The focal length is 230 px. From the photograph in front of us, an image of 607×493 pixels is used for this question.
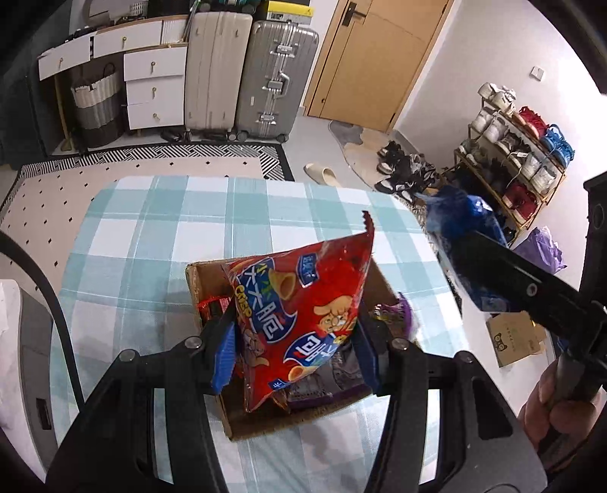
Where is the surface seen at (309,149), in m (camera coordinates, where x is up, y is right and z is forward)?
(0.676, 0.087, 1.688)

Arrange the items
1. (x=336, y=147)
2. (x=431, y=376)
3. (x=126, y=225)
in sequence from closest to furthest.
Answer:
(x=431, y=376)
(x=126, y=225)
(x=336, y=147)

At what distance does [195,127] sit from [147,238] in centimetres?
129.3

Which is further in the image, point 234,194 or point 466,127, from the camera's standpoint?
point 466,127

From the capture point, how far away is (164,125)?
1257 millimetres

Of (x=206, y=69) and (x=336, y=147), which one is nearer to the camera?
(x=206, y=69)

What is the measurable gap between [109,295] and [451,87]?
8.996 ft

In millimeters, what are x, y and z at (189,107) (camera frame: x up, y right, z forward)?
(840, -688, 1202)

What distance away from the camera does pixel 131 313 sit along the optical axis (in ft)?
0.900

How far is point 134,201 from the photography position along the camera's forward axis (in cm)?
39.7

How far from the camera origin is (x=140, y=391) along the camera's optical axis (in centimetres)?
4.7

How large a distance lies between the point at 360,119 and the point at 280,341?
2.545 m

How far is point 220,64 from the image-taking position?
1022 millimetres

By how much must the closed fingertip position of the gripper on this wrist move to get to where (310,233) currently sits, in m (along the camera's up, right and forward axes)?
(0.045, 0.025, 0.334)

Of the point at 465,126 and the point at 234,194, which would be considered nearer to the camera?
the point at 234,194

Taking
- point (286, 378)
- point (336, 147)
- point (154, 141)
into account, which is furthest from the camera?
point (336, 147)

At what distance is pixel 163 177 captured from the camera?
45.8 centimetres

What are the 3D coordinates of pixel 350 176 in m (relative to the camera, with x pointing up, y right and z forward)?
(0.452, 0.388, 1.634)

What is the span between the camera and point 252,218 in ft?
1.484

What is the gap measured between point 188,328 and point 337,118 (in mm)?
2315

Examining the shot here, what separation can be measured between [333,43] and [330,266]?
2.180m

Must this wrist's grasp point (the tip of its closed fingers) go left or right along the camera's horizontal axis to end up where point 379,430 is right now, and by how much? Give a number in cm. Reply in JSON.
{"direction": "right", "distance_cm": 12.4}

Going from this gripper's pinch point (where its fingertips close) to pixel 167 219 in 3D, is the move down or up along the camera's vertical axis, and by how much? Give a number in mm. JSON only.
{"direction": "up", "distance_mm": 73}

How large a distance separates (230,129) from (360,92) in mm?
1345

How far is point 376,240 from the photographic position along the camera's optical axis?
0.501m

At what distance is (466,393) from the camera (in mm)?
44

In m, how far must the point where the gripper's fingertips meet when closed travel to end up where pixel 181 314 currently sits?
0.255
